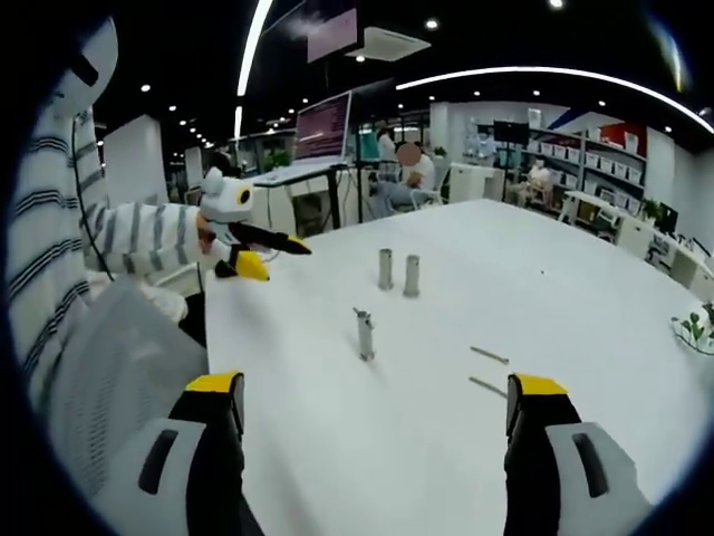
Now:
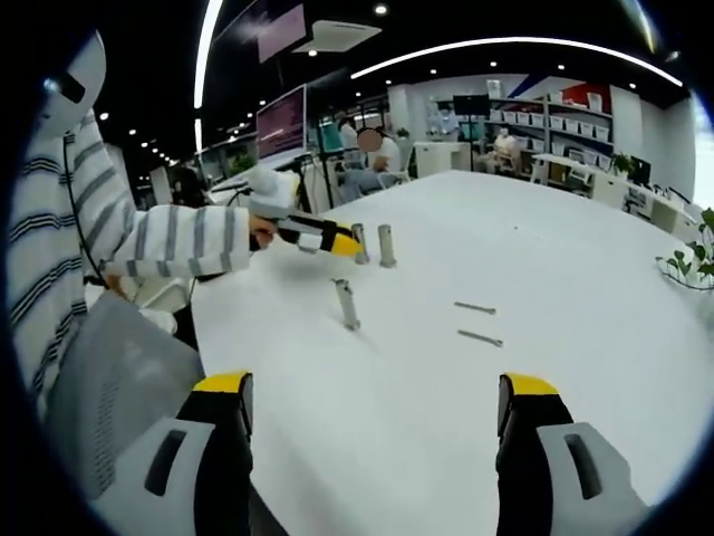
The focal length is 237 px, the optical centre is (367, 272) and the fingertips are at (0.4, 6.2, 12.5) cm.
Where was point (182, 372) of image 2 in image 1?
[186, 366]
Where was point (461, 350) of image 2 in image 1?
[470, 397]
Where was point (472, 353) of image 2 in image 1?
[480, 402]
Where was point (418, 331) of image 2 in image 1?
[432, 371]
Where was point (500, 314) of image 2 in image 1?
[512, 362]
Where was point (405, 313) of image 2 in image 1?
[421, 350]
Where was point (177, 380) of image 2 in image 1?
[180, 375]
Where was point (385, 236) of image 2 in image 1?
[412, 267]
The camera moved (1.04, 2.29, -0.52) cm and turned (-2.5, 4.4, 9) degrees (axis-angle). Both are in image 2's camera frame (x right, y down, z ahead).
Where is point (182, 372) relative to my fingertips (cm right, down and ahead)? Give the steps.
Same point in image 1: (186, 366)
Lens distortion: too large to triangulate
Depth by eye ≈ 20.8 cm
Right of the camera ≈ -23.1 cm
Down from the camera ≈ 12.4 cm
From the fingertips = (right, down, depth) - fingertips = (-23.1, 12.4, 20.8) - (0.4, 6.2, 12.5) = (-23.5, 6.2, 8.3) cm
Between the fingers? no
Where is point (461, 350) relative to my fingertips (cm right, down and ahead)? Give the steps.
Same point in image 1: (470, 397)
Lens distortion: too large to triangulate
Depth by eye ≈ 21.9 cm
Right of the camera ≈ 9.5 cm
Down from the camera ≈ 7.8 cm
From the fingertips = (right, down, depth) - fingertips = (9.5, 7.8, 21.9) - (0.4, 6.2, 12.5) = (9.1, 1.6, 9.4) cm
Between the fingers? no
